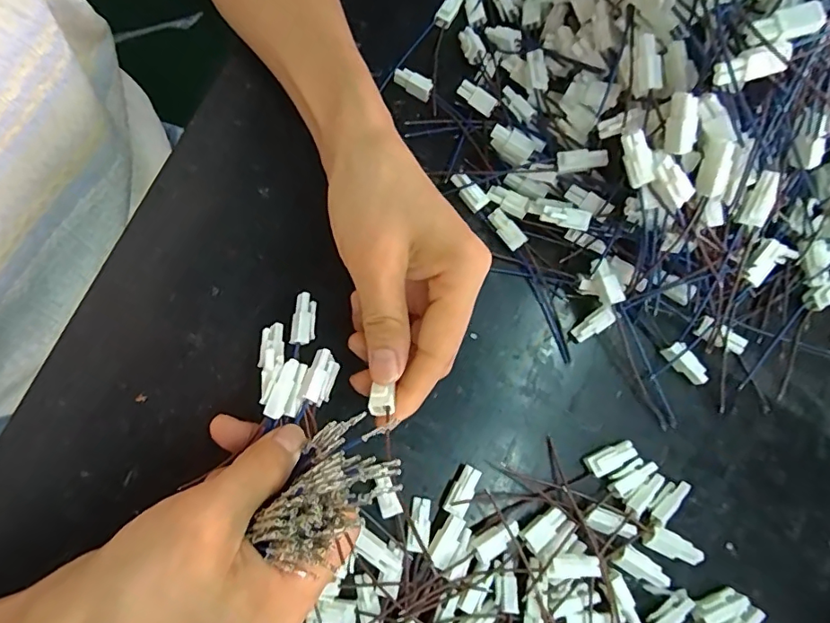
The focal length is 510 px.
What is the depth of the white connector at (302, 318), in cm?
24.6
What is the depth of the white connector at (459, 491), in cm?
25.7
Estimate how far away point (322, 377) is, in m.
0.229
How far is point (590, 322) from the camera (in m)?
0.274
